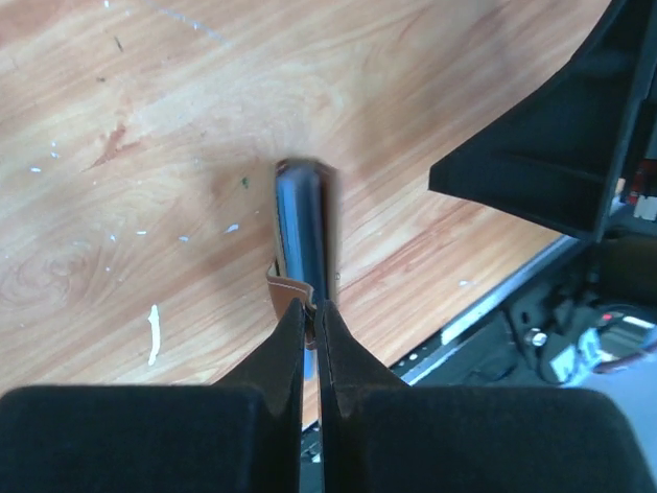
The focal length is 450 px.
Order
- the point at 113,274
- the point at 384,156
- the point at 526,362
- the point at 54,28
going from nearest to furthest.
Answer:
the point at 54,28
the point at 113,274
the point at 384,156
the point at 526,362

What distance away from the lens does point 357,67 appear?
25.6cm

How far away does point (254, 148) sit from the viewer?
24.2 centimetres

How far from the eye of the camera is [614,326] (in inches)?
15.01

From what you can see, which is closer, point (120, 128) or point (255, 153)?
point (120, 128)

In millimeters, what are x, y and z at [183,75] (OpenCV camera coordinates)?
(-72, -85, 222)

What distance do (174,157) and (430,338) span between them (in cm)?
20.4

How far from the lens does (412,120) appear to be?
27.5cm

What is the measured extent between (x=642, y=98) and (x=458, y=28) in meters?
0.153

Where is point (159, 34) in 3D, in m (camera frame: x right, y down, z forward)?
(-0.081, -0.102, 0.215)

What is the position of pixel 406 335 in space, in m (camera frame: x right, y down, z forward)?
(0.053, 0.060, 0.305)

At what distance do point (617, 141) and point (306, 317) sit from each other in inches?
4.90

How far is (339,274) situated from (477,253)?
0.342ft

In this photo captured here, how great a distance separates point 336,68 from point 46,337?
208 millimetres

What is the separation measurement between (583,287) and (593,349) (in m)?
0.069

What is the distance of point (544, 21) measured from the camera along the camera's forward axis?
0.299 metres

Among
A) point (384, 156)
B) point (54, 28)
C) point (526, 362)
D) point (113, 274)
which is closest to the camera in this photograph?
point (54, 28)

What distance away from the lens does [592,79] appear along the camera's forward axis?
16.3 centimetres

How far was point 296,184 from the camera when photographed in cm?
24.5

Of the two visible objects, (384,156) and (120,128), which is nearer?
(120,128)

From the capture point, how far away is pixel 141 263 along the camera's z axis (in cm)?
23.1

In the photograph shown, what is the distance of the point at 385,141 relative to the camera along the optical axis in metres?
0.271
